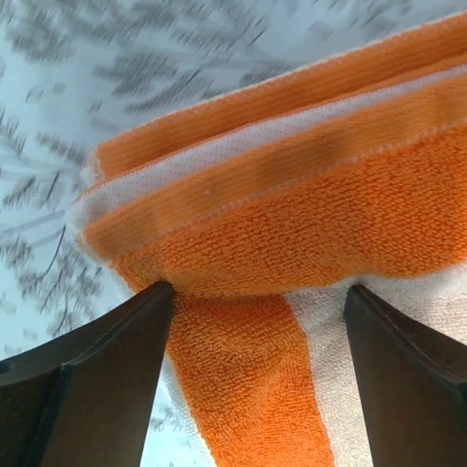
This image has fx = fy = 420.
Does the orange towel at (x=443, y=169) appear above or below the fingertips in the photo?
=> above
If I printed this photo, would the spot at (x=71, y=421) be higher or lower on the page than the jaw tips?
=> lower
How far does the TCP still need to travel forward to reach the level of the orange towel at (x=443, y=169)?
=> 1.9 centimetres
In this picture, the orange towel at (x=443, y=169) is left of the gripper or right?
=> right
